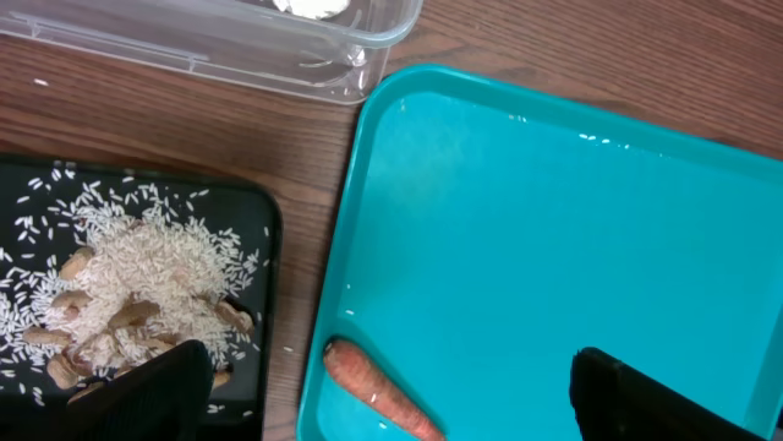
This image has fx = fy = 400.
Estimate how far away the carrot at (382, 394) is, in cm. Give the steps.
Actual size ≈ 2.1 cm
Edge pixels: (370, 407), (393, 385)
Size in pixels = √((393 − 370)² + (407 − 385)²) = 32 px
Depth = focal length × actual size ÷ size in pixels = 400 × 2.1 ÷ 32 = 26.2 cm
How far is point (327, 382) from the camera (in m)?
0.288
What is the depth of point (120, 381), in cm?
7.0
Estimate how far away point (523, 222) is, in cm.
29.7
